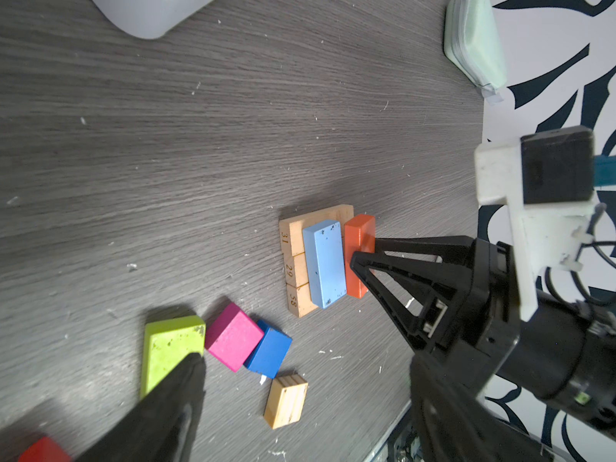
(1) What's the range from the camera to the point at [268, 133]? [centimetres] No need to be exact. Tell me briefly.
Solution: From where the picture was taken, the point at [268, 133] is about 18 centimetres away.
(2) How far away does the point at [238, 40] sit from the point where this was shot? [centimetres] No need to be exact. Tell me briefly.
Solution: From the viewpoint of this photo, the point at [238, 40] is 16 centimetres away.
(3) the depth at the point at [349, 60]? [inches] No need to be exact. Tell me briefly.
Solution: From the viewpoint of this photo, the point at [349, 60] is 9 inches away.
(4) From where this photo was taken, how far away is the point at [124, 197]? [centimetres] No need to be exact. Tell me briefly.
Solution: From the viewpoint of this photo, the point at [124, 197] is 13 centimetres away.
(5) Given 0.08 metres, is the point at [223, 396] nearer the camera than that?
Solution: No.
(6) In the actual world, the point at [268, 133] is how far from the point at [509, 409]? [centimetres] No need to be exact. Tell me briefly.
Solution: The real-world distance between the point at [268, 133] and the point at [509, 409] is approximately 79 centimetres.
